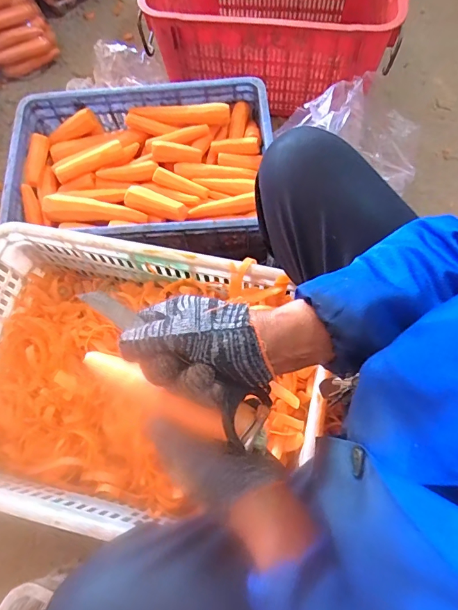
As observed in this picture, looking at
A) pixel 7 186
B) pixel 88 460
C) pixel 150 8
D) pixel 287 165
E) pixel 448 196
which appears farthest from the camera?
pixel 448 196

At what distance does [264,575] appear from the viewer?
310 millimetres

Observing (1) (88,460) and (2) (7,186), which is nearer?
(1) (88,460)

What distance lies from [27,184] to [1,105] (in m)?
0.67

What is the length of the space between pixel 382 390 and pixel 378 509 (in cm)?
7.9

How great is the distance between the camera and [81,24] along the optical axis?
1.42m

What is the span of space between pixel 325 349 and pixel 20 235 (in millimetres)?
604

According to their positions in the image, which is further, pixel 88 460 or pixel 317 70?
pixel 317 70

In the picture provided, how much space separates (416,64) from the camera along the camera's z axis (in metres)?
1.24

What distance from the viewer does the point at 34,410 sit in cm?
72.4

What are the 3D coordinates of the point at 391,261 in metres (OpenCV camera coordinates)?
(0.148, -0.040, 0.370)

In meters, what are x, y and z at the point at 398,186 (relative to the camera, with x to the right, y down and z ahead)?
(0.417, -0.290, 0.996)

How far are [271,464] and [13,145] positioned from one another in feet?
2.73

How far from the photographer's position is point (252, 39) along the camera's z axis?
964 mm

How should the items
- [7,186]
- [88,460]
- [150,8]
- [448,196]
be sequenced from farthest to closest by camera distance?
[448,196] > [150,8] > [7,186] > [88,460]

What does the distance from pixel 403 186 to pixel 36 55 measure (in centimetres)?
116.6

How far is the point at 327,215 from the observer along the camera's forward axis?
0.49 m

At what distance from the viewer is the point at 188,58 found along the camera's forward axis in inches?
40.70

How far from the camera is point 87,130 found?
90.8cm

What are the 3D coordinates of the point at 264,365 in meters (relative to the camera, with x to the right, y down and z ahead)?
(0.030, 0.051, 0.345)

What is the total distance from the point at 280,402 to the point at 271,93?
864 millimetres

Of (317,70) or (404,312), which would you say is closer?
(404,312)

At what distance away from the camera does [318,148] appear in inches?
19.81
